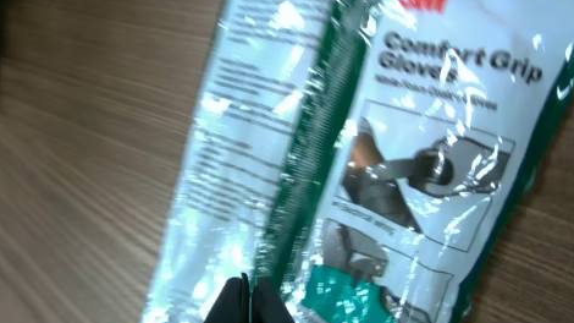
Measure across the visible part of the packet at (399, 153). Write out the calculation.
Real span ≈ 13.1 cm
Edges: (198, 101), (527, 187)
Span in the image = √((527 - 198)² + (187 - 101)²) = 340 px
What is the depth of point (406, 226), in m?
0.137
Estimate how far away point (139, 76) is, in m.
0.221
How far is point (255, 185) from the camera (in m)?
0.170
